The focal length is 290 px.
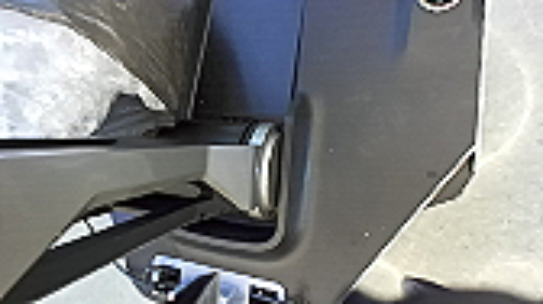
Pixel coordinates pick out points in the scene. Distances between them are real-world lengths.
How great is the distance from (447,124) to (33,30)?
0.41m

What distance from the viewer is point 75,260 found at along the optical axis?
15.3 centimetres

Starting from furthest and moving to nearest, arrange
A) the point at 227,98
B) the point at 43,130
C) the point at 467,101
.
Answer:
the point at 227,98
the point at 467,101
the point at 43,130

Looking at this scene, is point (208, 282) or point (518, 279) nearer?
point (208, 282)

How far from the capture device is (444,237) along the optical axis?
2.001 ft

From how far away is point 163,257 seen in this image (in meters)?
0.47

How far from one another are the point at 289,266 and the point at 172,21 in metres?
0.36

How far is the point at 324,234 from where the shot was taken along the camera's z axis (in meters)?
0.37

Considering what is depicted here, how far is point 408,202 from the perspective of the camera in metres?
0.34

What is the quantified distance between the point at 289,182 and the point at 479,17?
11.76 inches

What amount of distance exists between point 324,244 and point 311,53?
250mm

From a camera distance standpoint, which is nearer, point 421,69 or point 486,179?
point 421,69

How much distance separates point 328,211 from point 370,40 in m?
0.23

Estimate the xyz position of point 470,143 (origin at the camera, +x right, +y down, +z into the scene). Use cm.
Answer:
(22.5, -0.9, 33.0)

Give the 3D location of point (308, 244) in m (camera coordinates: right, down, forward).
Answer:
(0.048, 0.117, 0.371)

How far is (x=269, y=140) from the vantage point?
332 millimetres

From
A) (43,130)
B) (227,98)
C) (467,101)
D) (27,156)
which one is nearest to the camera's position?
(27,156)

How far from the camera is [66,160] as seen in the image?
0.468 ft

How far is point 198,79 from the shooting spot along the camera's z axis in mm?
486

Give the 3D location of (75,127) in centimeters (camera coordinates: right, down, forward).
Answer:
(-17.7, -2.2, 26.4)

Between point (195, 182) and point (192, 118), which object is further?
point (192, 118)

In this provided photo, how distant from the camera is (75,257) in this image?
15.3 cm

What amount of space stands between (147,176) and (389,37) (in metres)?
0.34
